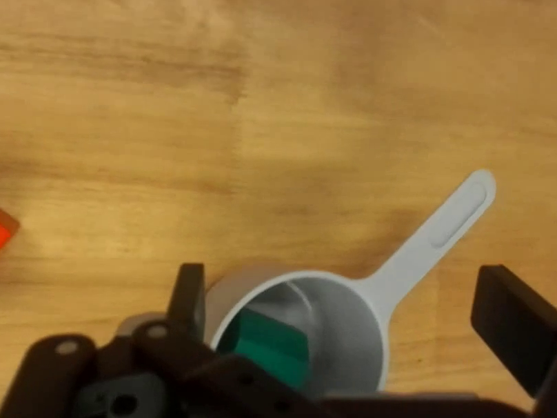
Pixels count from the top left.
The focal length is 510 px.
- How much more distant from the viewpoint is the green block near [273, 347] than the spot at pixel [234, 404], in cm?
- About 14.6 cm
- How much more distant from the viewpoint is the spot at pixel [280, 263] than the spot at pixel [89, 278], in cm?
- About 3.7 cm
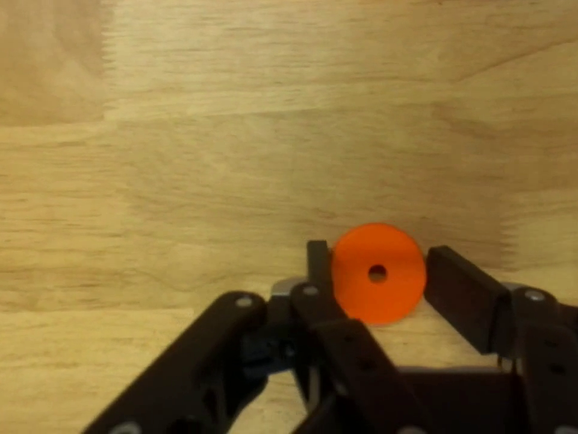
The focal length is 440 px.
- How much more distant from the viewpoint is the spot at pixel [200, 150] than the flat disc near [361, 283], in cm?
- About 2.3 cm
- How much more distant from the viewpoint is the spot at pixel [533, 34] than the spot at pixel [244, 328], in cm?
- About 5.6 cm
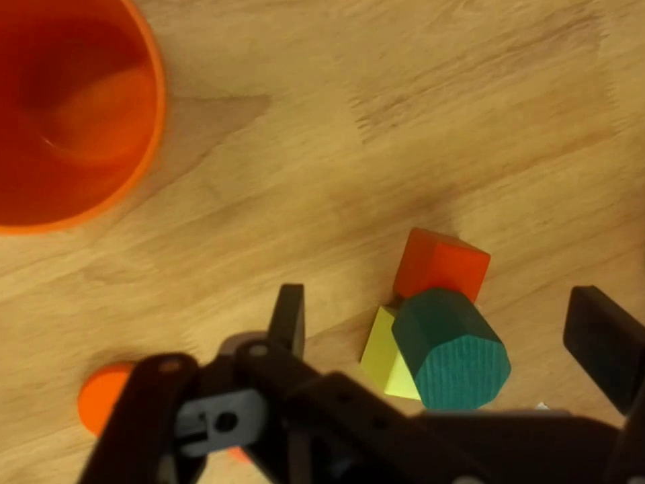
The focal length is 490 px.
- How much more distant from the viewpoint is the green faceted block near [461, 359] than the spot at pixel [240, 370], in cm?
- About 7.4 cm
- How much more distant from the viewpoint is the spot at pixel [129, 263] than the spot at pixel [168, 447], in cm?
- About 13.7 cm
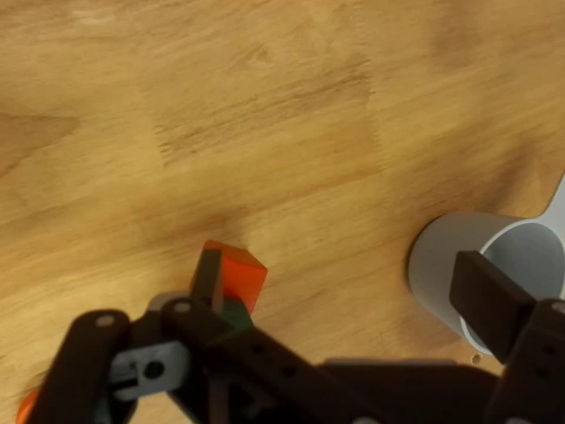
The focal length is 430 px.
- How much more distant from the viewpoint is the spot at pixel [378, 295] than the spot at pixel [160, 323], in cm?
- About 19.5 cm
